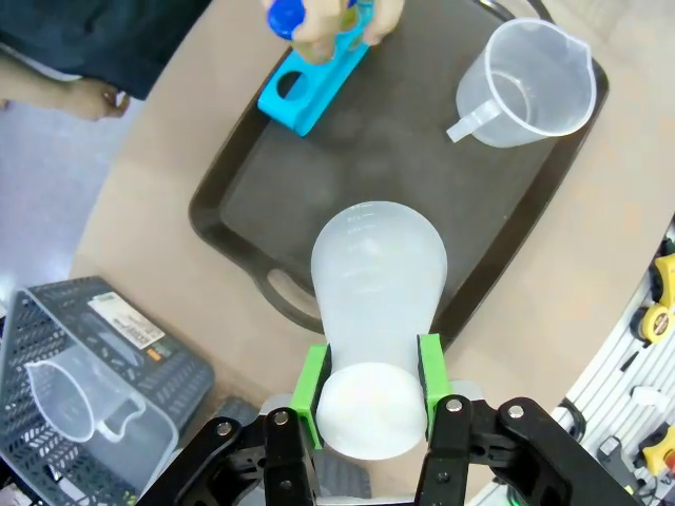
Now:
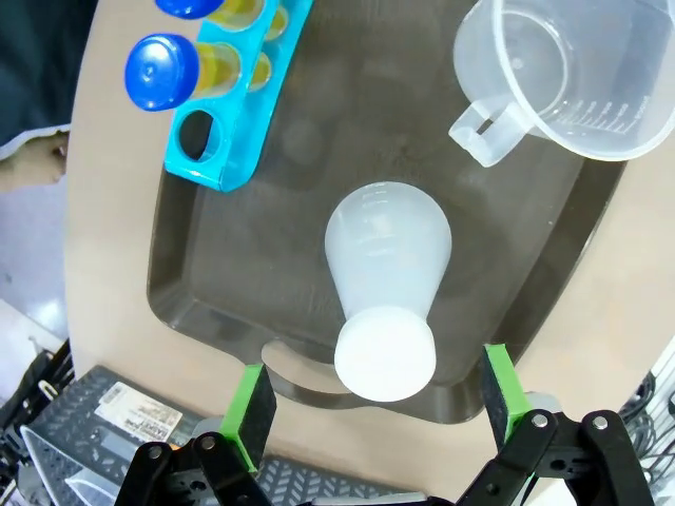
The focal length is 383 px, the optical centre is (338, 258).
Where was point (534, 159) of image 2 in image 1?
[497, 169]
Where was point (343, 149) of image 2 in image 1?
[372, 133]
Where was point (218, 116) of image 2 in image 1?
[311, 76]
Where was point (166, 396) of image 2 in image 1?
[151, 315]
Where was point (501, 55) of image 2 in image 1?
[485, 68]
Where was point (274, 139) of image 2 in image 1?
[327, 115]
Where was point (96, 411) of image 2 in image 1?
[89, 303]
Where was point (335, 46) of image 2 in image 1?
[384, 69]
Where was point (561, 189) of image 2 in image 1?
[514, 194]
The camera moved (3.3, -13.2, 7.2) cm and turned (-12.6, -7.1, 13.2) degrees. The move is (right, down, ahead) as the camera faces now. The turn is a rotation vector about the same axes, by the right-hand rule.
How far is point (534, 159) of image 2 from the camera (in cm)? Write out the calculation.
In image 1: (497, 169)
Lens distortion: too large to triangulate
Estimated depth ≈ 22.9 cm
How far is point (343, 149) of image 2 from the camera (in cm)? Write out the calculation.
In image 1: (372, 133)
Lens distortion: small
With the camera's turn undone = (372, 133) rotated by (12.6, 7.1, -13.2) degrees = (383, 18)
Parallax in y = 18 − 149 = -131 px
Pixels from centre = 18 − 258 = -240 px
Depth = (focal length × move down − pixels from centre × move ahead) ÷ parallax = (383 × (-13.2) − (-240) × 7.2) ÷ (-131) = (-5055.6 − (-1728)) ÷ (-131) = -3327.6 ÷ (-131) = 25.4 cm
